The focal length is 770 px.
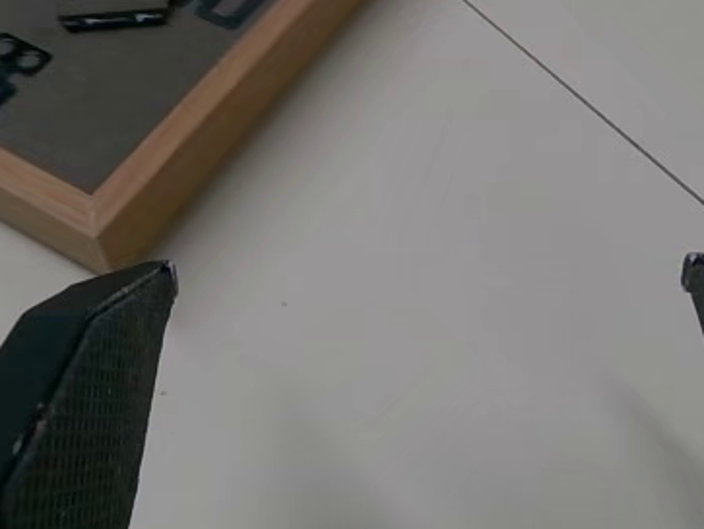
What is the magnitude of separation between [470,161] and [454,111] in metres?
0.019

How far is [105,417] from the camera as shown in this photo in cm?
7.7

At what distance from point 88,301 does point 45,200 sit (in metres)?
0.106

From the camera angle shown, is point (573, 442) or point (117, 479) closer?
point (117, 479)

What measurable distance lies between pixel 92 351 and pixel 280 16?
154mm

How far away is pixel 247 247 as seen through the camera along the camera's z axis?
0.196 meters

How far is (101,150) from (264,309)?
55mm

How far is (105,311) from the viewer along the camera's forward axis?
0.260 feet

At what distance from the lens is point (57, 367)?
2.71 inches

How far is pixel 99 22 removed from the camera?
0.670 feet

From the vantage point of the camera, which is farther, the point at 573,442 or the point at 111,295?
the point at 573,442

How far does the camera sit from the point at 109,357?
7.8 centimetres

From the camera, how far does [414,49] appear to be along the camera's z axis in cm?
23.6

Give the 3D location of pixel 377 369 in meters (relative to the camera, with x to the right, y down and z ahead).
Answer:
(0.006, 0.024, 0.178)

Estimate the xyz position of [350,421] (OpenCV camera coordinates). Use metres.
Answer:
(0.000, 0.034, 0.170)

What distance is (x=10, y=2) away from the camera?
0.693 ft

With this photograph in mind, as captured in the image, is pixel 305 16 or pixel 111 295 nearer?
pixel 111 295

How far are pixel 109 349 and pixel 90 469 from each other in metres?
0.012

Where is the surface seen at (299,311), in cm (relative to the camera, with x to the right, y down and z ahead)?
(-1.3, 1.1, 18.6)

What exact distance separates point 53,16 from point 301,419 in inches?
5.17

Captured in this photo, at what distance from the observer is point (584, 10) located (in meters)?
0.252
